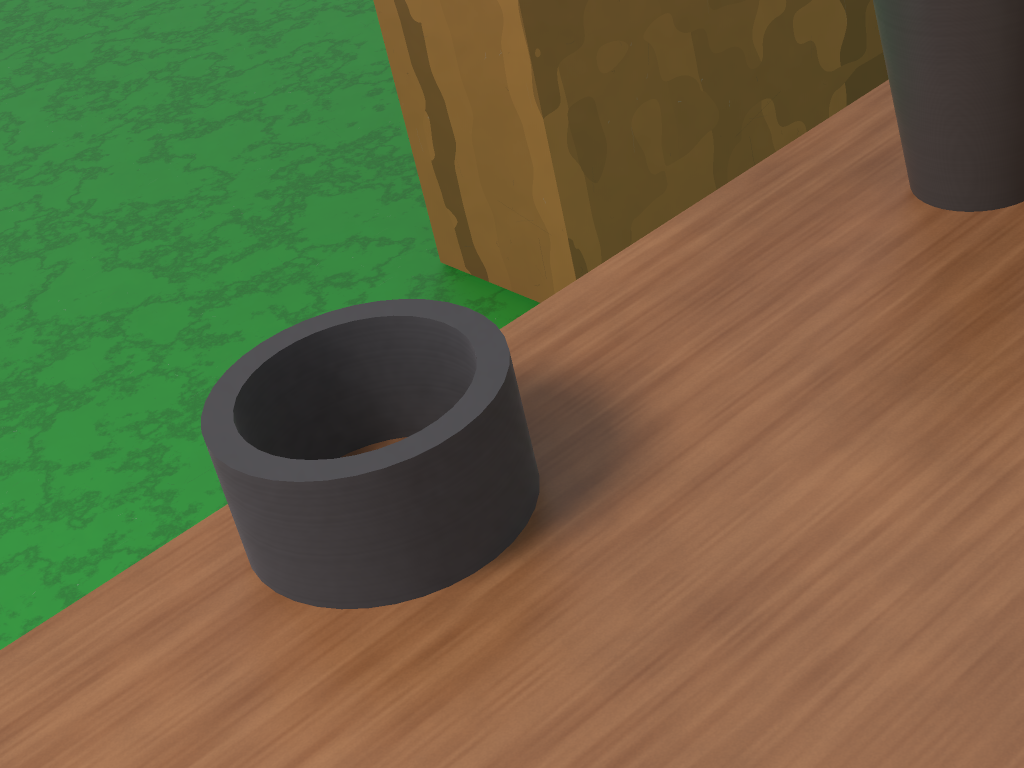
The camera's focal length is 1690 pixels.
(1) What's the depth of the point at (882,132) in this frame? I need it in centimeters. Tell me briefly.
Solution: Looks like 68.4 centimeters.
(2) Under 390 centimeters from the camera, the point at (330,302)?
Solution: Yes
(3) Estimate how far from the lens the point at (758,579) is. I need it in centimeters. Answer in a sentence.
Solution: The depth is 47.6 centimeters.
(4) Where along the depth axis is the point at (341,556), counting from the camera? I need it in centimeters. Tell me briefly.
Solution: Depth: 48.9 centimeters.
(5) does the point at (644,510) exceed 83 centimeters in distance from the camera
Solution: No
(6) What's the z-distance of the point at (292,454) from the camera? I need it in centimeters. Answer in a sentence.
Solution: The point at (292,454) sits about 55.3 centimeters away.
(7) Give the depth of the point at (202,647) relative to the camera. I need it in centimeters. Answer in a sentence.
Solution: The point at (202,647) sits about 50.0 centimeters away.
